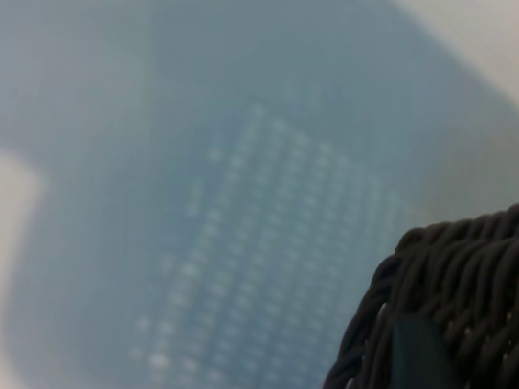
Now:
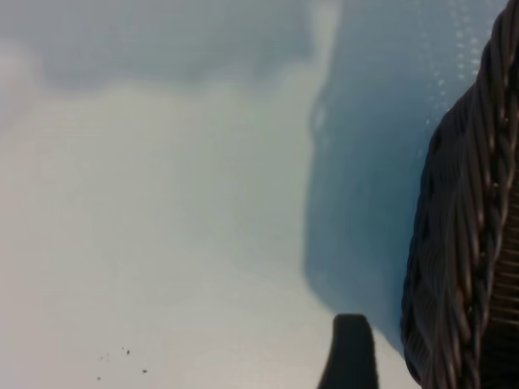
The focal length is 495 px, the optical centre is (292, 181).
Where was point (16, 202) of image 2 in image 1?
out of view
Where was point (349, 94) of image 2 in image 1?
[294, 66]
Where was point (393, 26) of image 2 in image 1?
[343, 14]
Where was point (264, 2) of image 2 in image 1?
out of view
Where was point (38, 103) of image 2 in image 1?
out of view
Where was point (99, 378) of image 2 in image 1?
out of view
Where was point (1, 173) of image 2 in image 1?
out of view
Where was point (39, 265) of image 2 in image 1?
out of view
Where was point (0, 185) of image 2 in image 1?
out of view
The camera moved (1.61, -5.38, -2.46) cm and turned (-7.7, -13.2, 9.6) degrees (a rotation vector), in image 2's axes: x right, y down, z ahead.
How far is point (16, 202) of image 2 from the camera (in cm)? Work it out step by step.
Same point in image 1: out of view, so can't triangulate
Depth ≈ 23.8 cm
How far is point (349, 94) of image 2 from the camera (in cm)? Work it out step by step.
Same point in image 1: (294, 66)
Lens distortion: small
Without the rotation = (294, 66) rotated by (7.7, 13.2, -9.6) degrees = (386, -19)
Disparity in y = -19 − 94 = -113 px
Pixels from centre = -19 − 181 = -200 px
Depth = (focal length × move down − pixels from centre × move ahead) ÷ disparity = (495 × (-5.38) − (-200) × (-2.46)) ÷ (-113) = (-2663.1 − 492) ÷ (-113) = -3155.1 ÷ (-113) = 27.9 cm
